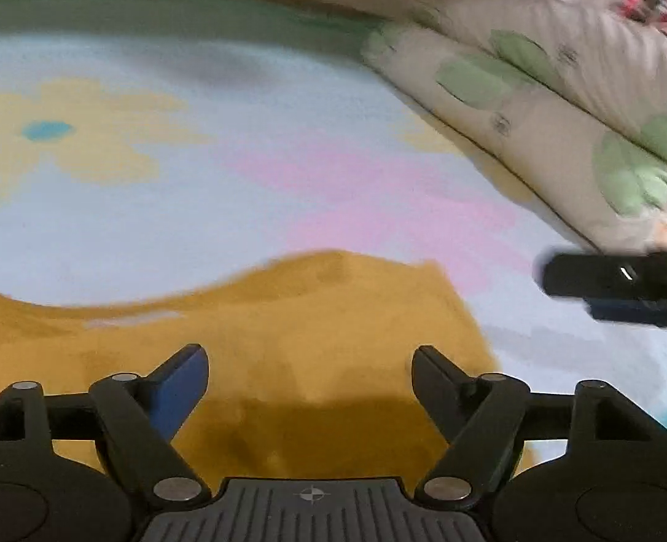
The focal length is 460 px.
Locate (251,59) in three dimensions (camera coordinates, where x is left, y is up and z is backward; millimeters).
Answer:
(111, 290, -579)

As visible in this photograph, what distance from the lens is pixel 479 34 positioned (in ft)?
1.911

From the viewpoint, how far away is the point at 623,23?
448mm

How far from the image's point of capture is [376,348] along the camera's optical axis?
0.893 feet

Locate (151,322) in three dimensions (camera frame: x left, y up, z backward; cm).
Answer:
(9.9, -2.8, -23.8)

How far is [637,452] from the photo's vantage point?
66 mm

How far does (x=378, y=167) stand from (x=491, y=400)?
0.402 meters

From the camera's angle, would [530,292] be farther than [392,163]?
No

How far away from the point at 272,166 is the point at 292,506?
1.227 ft

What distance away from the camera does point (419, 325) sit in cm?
29.7

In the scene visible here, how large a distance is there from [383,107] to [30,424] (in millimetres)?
593

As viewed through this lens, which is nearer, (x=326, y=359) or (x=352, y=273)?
(x=326, y=359)

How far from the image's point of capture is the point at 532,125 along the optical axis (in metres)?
0.517

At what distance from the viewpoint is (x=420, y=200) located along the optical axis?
0.451 meters

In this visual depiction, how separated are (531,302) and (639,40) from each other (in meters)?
0.376

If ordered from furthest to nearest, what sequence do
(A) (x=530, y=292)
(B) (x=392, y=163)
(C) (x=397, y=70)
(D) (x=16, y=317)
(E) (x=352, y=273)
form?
(C) (x=397, y=70) > (B) (x=392, y=163) > (A) (x=530, y=292) > (E) (x=352, y=273) > (D) (x=16, y=317)

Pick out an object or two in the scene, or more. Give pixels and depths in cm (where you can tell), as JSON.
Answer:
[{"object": "flowered bed sheet", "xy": [169, 208], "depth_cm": 32.5}, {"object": "mustard-yellow sweater", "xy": [169, 349]}]

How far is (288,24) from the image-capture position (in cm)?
74.3
